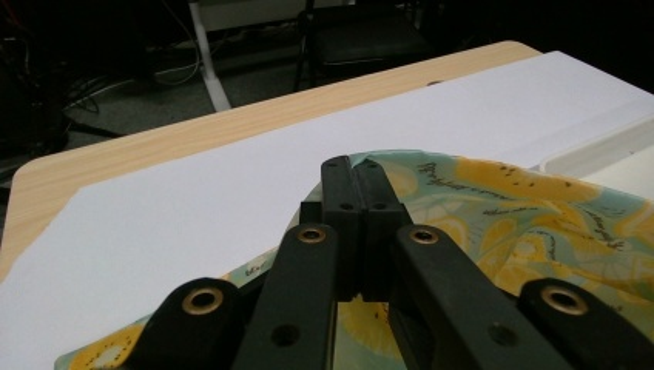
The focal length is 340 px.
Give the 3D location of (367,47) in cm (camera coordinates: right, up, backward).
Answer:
(12.7, 43.2, -104.3)

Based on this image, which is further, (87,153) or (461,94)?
(461,94)

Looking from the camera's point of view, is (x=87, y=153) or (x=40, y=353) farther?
(x=87, y=153)

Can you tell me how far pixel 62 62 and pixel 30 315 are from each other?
5.693 feet

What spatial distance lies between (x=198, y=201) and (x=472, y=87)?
39.1cm

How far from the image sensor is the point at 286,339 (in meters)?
0.05

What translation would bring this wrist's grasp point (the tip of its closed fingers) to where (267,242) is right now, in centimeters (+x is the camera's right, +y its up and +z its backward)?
(-6.0, -4.1, -17.0)

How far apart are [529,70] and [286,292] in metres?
0.58

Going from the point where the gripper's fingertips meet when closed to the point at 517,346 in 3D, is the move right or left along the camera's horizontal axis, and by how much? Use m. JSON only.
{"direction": "right", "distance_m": 0.018}

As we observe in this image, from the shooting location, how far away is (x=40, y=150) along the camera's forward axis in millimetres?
1224

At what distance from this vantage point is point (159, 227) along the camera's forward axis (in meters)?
0.29

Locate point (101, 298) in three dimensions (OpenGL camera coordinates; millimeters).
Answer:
(-167, -84, -246)

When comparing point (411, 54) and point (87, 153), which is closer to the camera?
point (87, 153)

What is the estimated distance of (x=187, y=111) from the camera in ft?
4.82

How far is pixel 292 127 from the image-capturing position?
1.295 ft

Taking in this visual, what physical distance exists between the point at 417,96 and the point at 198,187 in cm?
30.1

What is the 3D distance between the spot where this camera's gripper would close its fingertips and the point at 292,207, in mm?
202

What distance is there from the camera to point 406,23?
3.858 ft

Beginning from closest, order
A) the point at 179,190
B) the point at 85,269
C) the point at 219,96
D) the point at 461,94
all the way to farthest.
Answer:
the point at 85,269 < the point at 179,190 < the point at 461,94 < the point at 219,96

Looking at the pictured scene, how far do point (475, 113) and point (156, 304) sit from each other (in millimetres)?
403

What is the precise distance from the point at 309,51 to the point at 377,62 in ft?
0.76

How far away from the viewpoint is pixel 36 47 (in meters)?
1.36

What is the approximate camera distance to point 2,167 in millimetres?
1206

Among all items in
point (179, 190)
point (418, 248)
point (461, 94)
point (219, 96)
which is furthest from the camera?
point (219, 96)

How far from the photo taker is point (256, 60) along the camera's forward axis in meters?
1.78

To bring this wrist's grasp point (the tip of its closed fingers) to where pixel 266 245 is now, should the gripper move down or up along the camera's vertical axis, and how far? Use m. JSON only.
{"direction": "down", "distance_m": 0.043}

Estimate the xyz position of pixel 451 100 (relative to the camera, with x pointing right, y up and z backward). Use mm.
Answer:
(164, 112, -442)
